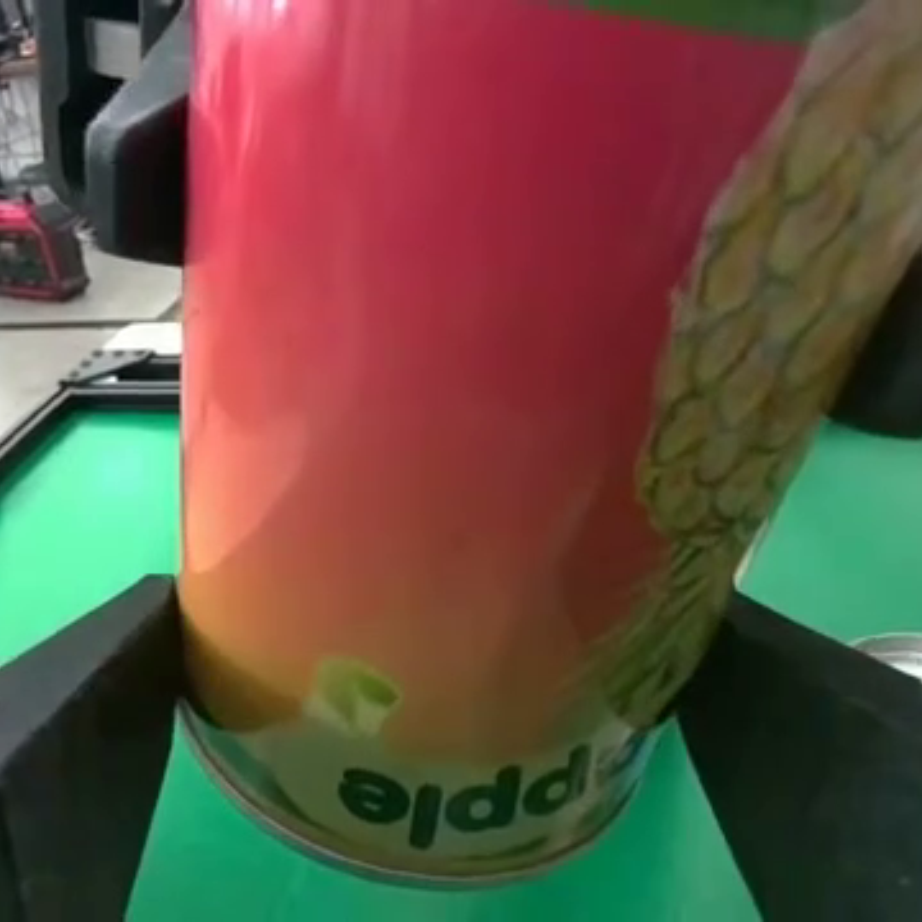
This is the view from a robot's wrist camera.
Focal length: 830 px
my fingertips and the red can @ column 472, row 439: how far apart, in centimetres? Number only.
5.2
